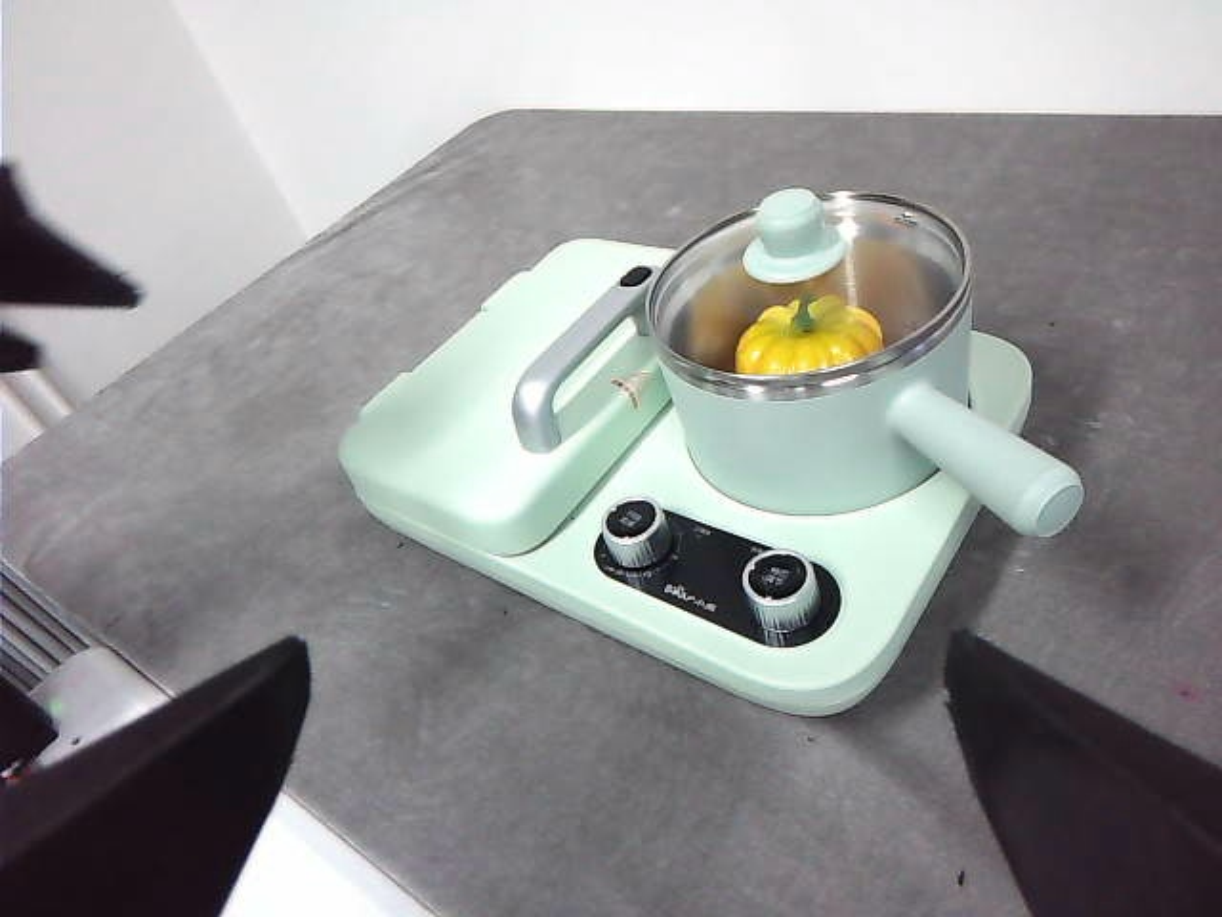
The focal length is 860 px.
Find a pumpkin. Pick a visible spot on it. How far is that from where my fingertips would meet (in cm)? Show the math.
Where the fingertips would meet: at (632, 663), depth ≈ 12.3 cm
Pumpkin: at (806, 339), depth ≈ 45.0 cm
Ahead = object depth − fingertip depth = 45.0 − 12.3 = 32.7 cm
Right of the fingertips ≈ 9.3 cm
Down from the fingertips ≈ -9.1 cm
Distance = √(ahead² + right² + down²) = √(32.7² + 9.3² + (-9.1)²) = 35.2 cm
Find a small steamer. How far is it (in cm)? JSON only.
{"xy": [812, 436], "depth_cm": 39.2}
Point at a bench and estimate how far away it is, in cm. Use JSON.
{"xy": [480, 767], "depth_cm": 44.4}
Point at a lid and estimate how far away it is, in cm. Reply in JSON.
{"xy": [812, 287], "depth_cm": 44.9}
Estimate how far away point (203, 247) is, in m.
1.485
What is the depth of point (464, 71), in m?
1.119
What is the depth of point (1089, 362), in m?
0.527
